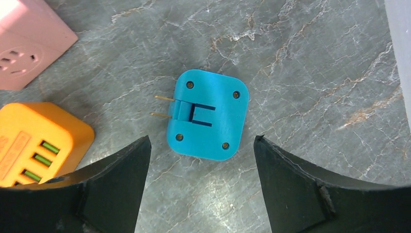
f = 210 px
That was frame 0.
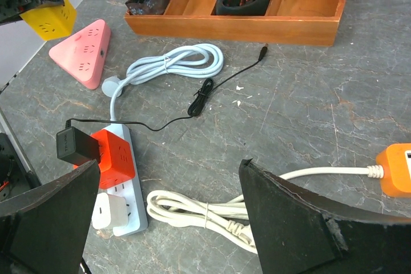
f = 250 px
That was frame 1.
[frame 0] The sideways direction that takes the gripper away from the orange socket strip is right.
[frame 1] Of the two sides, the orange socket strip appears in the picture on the left.
